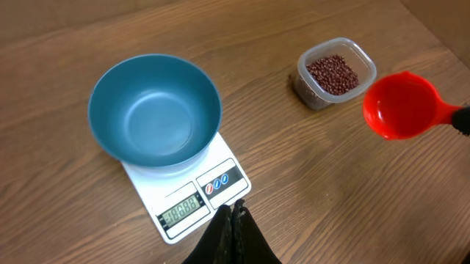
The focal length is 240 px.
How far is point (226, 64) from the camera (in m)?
0.489
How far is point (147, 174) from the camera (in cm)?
34.1
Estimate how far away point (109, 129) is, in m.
0.320
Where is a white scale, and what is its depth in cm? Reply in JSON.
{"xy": [183, 191], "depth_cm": 35.2}
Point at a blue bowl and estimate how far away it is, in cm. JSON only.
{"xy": [156, 103], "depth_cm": 37.3}
